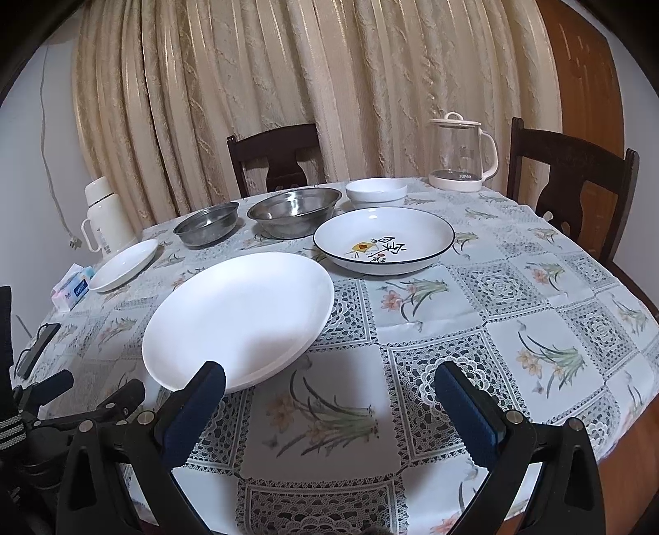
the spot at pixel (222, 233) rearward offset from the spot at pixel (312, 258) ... 3.8 inches.
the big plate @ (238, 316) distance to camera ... 10.3 inches.
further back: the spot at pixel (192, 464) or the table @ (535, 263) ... The table @ (535, 263).
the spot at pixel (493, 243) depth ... 12.6 inches.
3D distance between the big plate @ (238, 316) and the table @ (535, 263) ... 15.5 inches.
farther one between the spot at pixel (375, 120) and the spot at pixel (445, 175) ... The spot at pixel (375, 120).
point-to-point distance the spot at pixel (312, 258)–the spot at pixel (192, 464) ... 11.2 inches.
